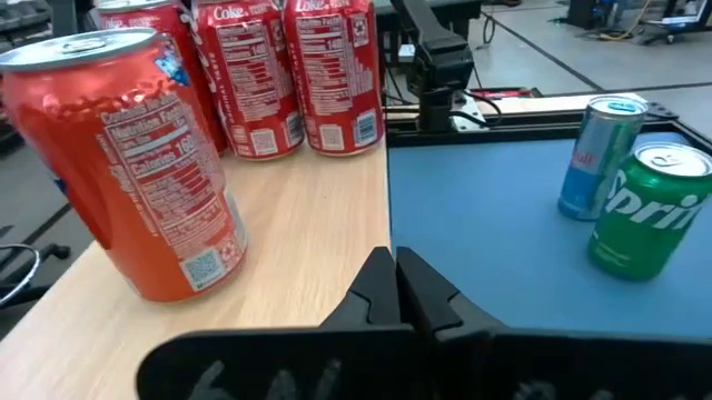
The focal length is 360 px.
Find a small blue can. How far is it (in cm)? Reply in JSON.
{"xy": [614, 116], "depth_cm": 35.2}
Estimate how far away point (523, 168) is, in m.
0.524
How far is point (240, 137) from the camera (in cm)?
27.9
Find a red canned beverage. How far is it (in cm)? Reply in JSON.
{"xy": [102, 100], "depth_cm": 12.3}
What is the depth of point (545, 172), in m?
0.509
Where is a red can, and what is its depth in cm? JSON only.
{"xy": [329, 26], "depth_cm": 22.8}
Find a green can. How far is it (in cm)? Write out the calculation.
Position in the image: (661, 189)
Edge pixels: (608, 271), (685, 146)
Span in the image = √((685 − 608)² + (271 − 146)²) = 147 px
Real span ≈ 12.9 cm
Depth = focal length × real span / span in the image = 360 × 12.9 / 147 = 31.6 cm
